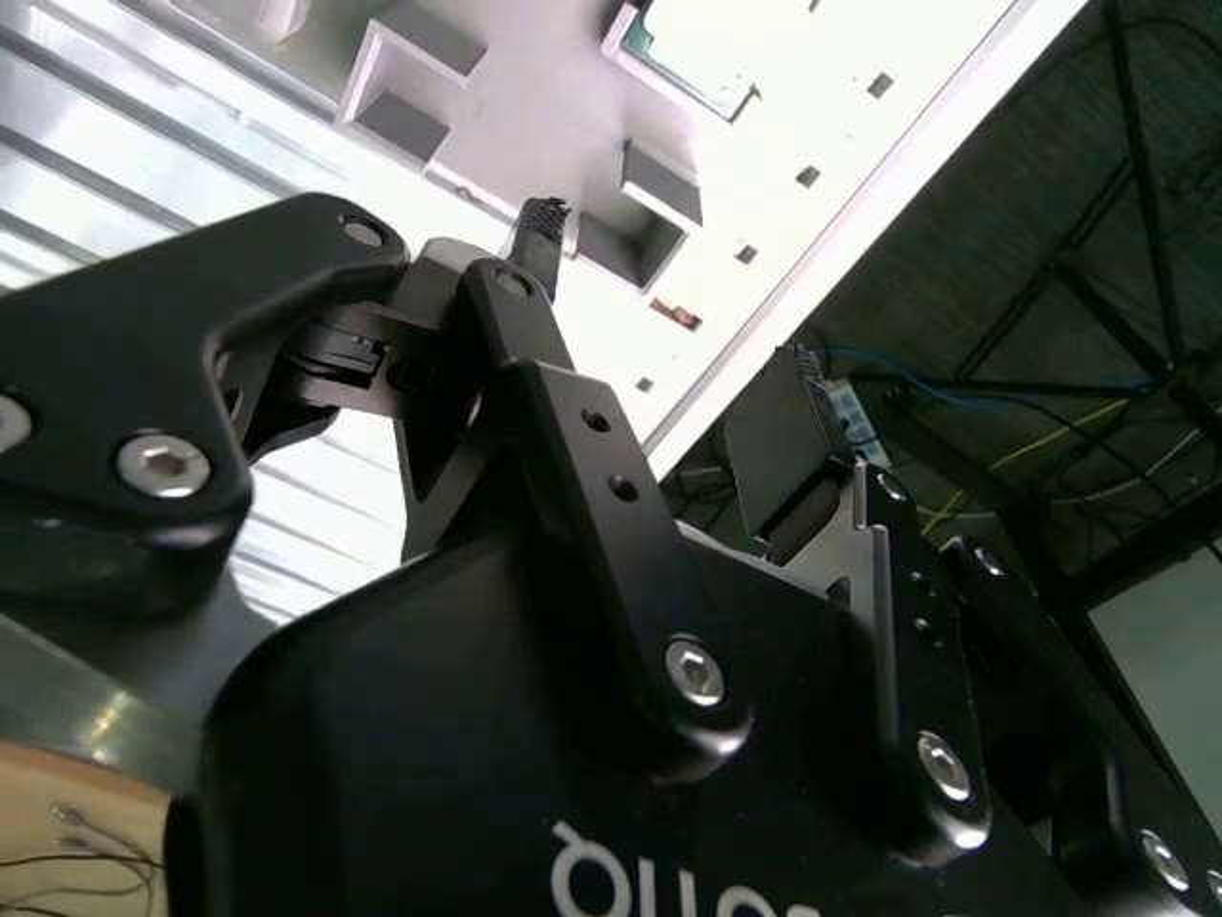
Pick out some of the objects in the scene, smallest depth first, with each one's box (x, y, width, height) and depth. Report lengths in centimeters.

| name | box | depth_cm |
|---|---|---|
| corrugated metal panel | [0, 0, 430, 621] | 30.0 |
| black metal frame | [878, 0, 344, 617] | 106.2 |

